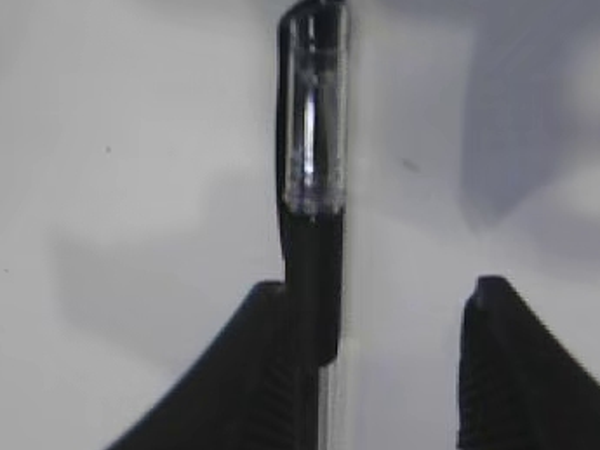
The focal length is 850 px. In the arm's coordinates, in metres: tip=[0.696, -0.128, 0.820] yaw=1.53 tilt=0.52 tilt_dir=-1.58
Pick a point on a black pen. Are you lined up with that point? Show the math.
Black pen: at (312, 110)
Spot straight below the gripper: (450, 213)
Gap right in the image ≈ -0.023 m
Gap up in the image ≈ 0.016 m
Image right, in the arm's axes = (cos(yaw), sin(yaw)) = (cos(1.53), sin(1.53)) = (0.041, 0.999)
Image up, in the arm's axes = (-sin(yaw), cos(yaw)) = (-0.999, 0.041)
Move = gap right · image right + gap up · image up = -0.023 · (0.041, 0.999) + 0.016 · (-0.999, 0.041) = (-0.017, -0.022) m
Goal = tip + move = (0.696, -0.128) + (-0.017, -0.022) = (0.679, -0.150) m
Distance to move = √((-0.017)² + (-0.022)²) = 0.028 m
Lined up (within 0.02 m)? 0.028 ≥ 0.02, so no
